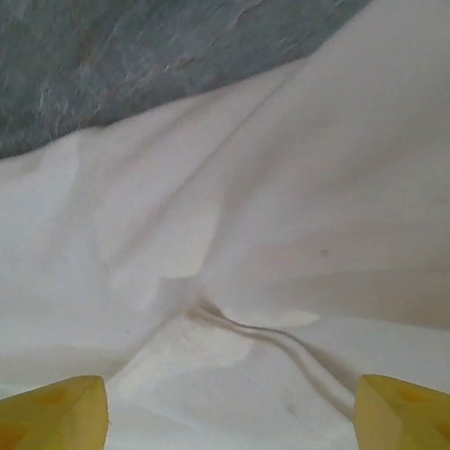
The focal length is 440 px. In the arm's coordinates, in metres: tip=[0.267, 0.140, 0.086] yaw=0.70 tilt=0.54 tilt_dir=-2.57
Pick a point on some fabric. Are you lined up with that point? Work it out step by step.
Fabric: pixel (329, 219)
Where the gripper would land: (335, 268)
Error right in the image ~ -0.003 m
Error up in the image ~ 0.018 m
Image right, in the arm's axes = (cos(yaw), sin(yaw)) = (cos(0.70), sin(0.70)) = (0.765, 0.644)
Image up, in the arm's axes = (-sin(yaw), cos(yaw)) = (-0.644, 0.765)
Move = error right * image right + error up * image up = -0.003 * (0.765, 0.644) + 0.018 * (-0.644, 0.765) = (-0.014, 0.012) m
Goal = tip + move = (0.267, 0.140) + (-0.014, 0.012) = (0.253, 0.152) m
Length of the move = sqrt((-0.014)**2 + 0.012**2) = 0.018 m
Lined up (within 0.02 m)? 0.018 < 0.02, so yes
